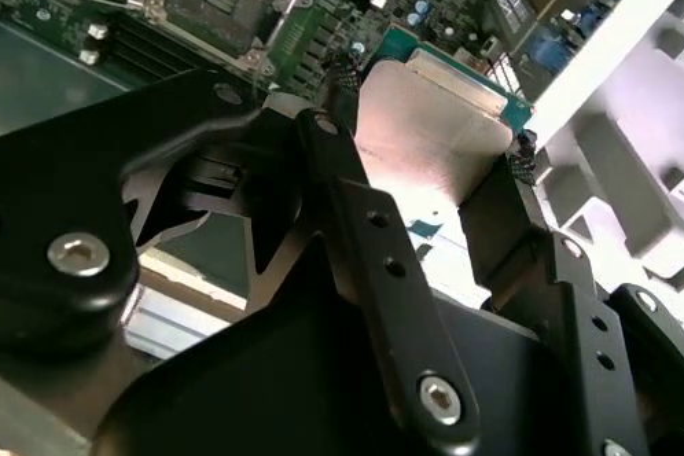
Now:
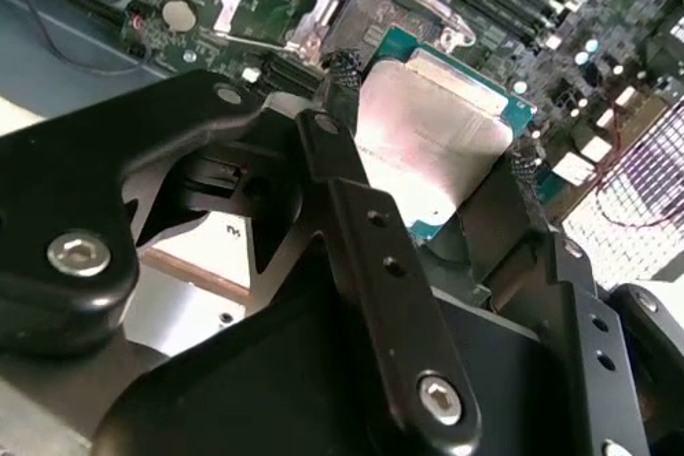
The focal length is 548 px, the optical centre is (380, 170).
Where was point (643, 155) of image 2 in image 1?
hidden
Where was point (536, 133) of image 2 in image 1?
hidden
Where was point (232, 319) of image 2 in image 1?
hidden
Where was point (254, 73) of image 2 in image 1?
[100, 30]
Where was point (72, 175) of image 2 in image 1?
on the gripper
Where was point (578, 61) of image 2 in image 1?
[411, 21]
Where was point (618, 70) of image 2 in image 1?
[449, 31]
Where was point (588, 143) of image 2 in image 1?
hidden
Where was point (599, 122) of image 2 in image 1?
hidden
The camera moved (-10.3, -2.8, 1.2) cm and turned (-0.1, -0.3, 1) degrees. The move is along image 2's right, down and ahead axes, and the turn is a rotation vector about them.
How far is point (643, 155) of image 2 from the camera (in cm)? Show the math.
In image 1: hidden, so can't triangulate
Depth ~ 32.2 cm
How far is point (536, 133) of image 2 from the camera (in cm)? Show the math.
In image 1: hidden, so can't triangulate
Depth ~ 37.1 cm
